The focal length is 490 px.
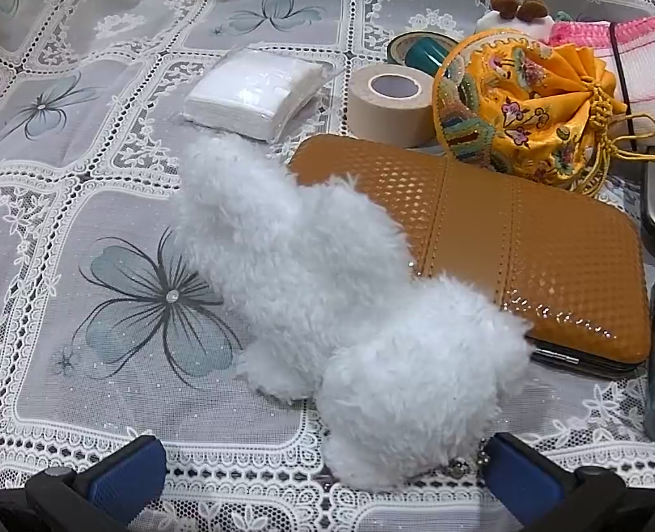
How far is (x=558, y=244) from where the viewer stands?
170 mm

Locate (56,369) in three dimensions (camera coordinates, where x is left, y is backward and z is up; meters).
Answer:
(0.098, -0.154, -0.035)

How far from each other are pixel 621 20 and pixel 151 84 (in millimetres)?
344

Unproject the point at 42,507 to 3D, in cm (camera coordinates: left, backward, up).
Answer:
(5.3, -7.0, -4.2)

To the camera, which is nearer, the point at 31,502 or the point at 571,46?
the point at 31,502

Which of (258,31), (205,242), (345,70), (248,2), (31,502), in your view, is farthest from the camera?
(248,2)

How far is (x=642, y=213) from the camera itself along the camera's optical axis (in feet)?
0.604

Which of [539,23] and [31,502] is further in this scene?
[539,23]

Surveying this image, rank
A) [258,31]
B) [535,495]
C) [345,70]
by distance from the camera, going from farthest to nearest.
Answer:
[258,31]
[345,70]
[535,495]

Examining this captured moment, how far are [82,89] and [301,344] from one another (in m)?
0.247

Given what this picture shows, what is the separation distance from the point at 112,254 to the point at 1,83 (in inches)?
8.88

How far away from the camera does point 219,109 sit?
240mm

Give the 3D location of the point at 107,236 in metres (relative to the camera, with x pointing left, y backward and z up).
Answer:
(0.093, -0.193, 0.014)

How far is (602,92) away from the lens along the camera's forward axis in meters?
0.191

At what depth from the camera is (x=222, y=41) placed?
1.033 ft

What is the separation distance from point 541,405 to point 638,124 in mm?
158

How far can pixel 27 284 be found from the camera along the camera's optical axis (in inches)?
6.97

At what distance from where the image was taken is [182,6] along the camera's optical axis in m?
0.357

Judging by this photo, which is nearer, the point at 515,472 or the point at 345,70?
the point at 515,472

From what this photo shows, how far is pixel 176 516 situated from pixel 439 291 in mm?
98

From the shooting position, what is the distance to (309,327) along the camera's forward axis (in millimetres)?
123

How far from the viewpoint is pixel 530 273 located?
162 mm

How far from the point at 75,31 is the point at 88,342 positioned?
0.987 ft
